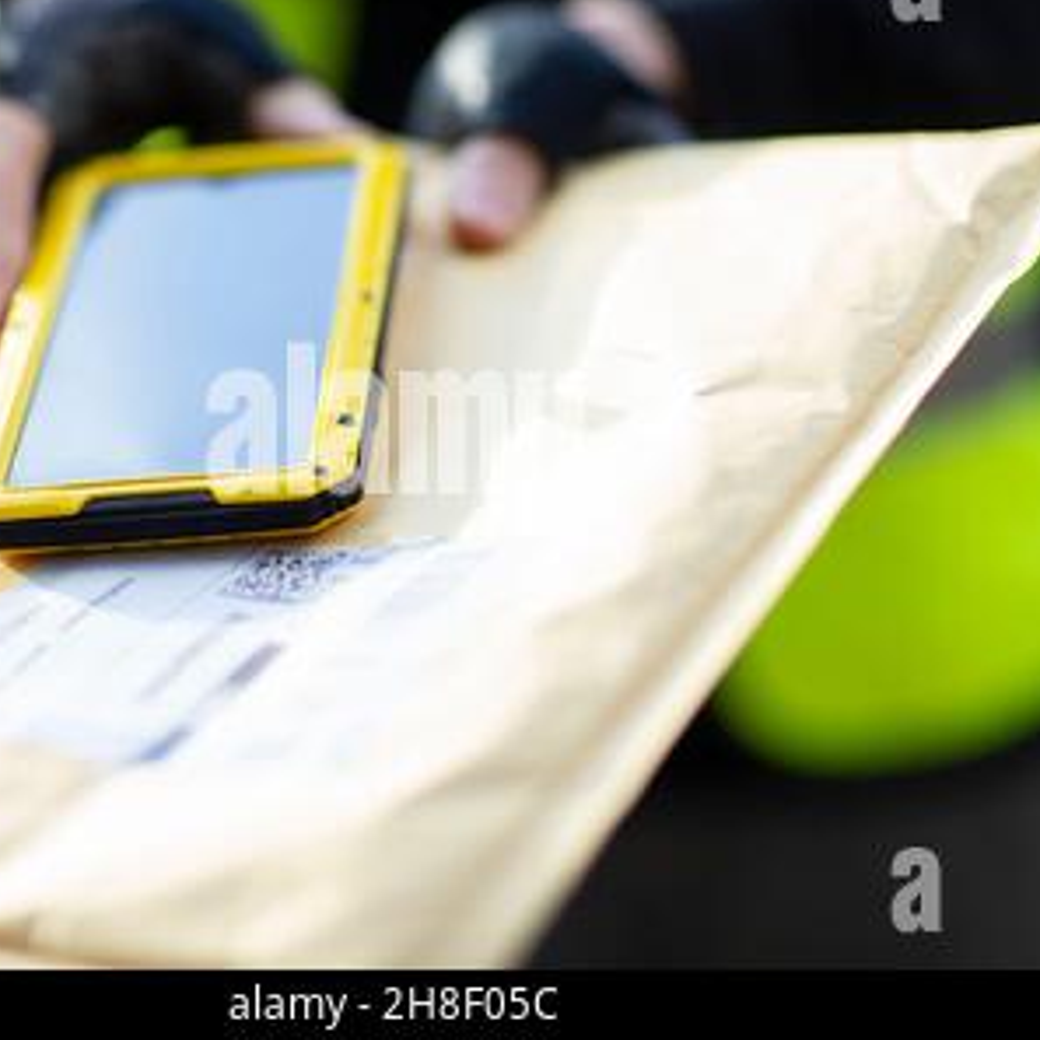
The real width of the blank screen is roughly 2.7 in.
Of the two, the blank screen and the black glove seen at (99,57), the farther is the black glove.
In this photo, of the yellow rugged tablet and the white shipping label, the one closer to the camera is the white shipping label.
